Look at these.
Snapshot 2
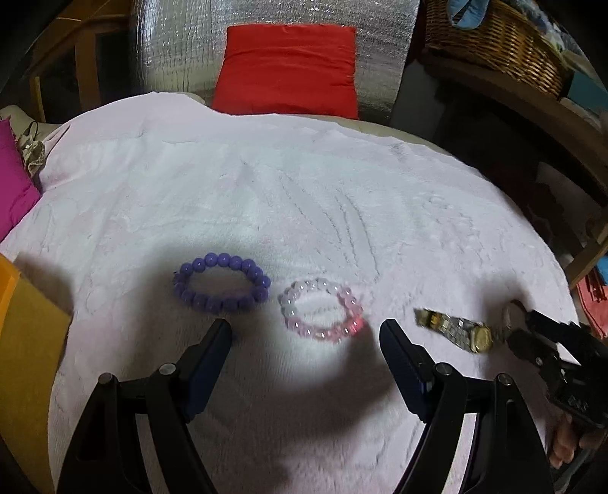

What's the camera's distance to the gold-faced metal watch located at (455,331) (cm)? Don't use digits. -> fourteen centimetres
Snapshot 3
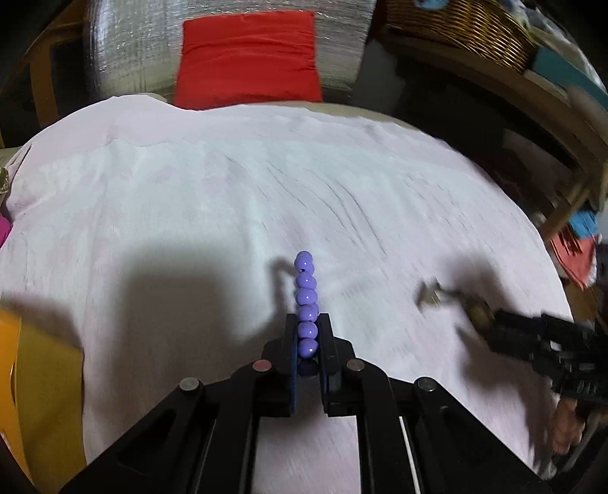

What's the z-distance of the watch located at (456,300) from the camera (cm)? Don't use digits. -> sixteen centimetres
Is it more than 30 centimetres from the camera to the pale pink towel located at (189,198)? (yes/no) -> no
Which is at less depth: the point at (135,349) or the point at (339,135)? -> the point at (135,349)
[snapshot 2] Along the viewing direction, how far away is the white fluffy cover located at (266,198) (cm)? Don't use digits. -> twenty centimetres
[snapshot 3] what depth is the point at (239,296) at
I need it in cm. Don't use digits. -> fourteen centimetres
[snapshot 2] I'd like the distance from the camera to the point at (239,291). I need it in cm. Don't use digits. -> fourteen centimetres
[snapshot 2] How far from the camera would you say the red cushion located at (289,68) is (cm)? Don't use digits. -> forty-seven centimetres
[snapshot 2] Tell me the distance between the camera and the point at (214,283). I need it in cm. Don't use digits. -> fourteen centimetres
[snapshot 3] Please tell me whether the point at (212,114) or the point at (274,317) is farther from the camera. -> the point at (212,114)
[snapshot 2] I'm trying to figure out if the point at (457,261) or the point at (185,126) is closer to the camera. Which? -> the point at (457,261)
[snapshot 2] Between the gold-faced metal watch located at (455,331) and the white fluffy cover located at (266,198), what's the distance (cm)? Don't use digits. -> nineteen centimetres
